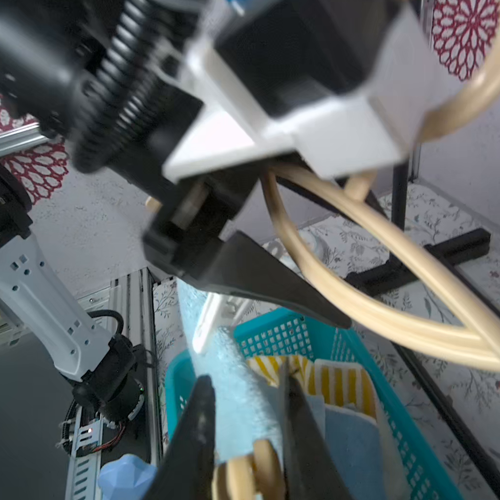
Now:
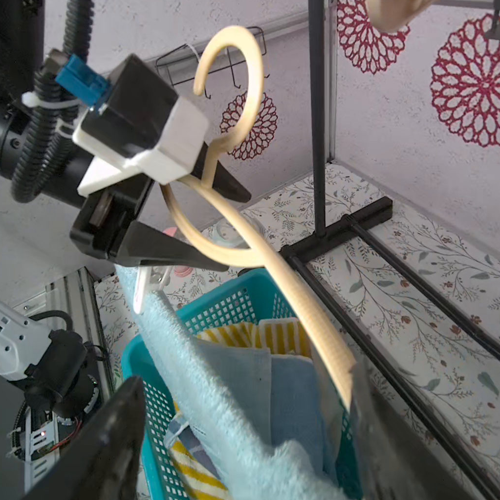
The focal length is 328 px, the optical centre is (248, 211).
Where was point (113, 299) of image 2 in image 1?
[168, 304]
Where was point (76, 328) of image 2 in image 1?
[132, 330]
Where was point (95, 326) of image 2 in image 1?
[149, 329]
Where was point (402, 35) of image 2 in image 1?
out of view
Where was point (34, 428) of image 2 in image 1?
[83, 424]
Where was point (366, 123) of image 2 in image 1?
[461, 140]
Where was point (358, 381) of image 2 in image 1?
on the gripper
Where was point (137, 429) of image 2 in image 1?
on the gripper
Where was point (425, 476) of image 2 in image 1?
on the gripper
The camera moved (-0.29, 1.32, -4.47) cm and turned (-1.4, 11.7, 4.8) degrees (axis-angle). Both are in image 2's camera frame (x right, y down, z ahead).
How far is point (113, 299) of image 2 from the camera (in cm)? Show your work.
In image 1: (168, 304)
Lens distortion: small, but non-square pixels can throw off triangulation
Depth: about 71.0 cm
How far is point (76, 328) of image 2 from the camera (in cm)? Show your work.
In image 1: (132, 330)
Lens distortion: small, but non-square pixels can throw off triangulation
Depth: about 66.7 cm
